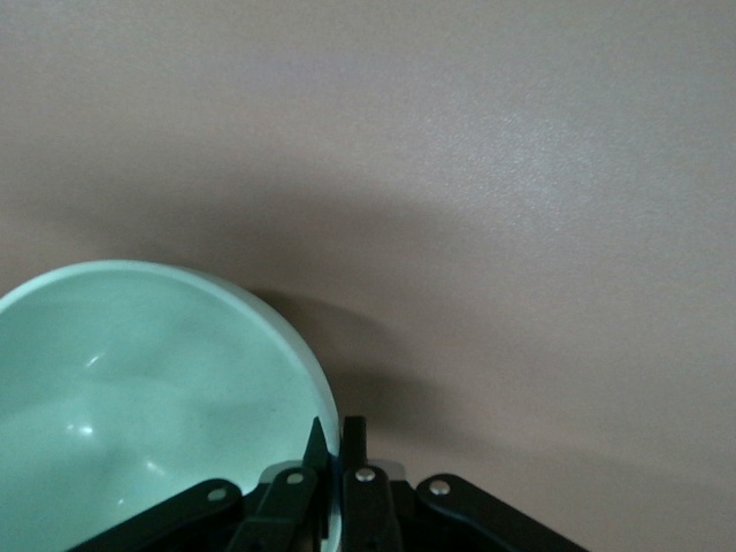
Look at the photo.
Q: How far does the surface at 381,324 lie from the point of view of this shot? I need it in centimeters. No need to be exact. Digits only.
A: 18
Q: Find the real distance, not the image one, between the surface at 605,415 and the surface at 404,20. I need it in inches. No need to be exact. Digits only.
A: 7
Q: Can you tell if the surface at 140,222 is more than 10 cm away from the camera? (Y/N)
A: Y.
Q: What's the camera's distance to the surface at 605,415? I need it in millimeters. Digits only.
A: 177
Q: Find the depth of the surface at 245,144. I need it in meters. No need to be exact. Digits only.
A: 0.17
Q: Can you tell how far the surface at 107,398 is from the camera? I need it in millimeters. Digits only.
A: 179
